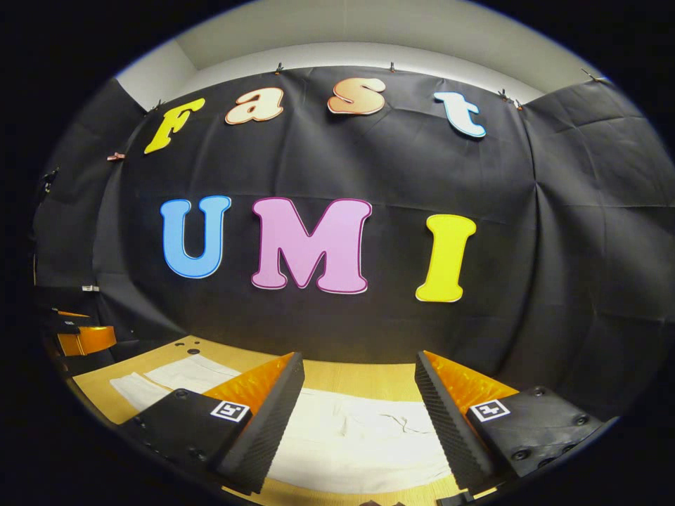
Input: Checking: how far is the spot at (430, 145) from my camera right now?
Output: 60.0 cm.
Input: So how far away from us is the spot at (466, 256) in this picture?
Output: Looks like 62.2 cm.
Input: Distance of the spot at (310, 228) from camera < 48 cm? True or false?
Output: False
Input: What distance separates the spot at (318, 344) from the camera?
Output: The depth is 67.1 cm.
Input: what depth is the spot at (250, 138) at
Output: I'd estimate 62.2 cm.
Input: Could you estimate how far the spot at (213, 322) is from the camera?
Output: I'd estimate 67.6 cm.
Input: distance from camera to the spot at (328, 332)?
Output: The camera is 66.3 cm from the spot at (328, 332).
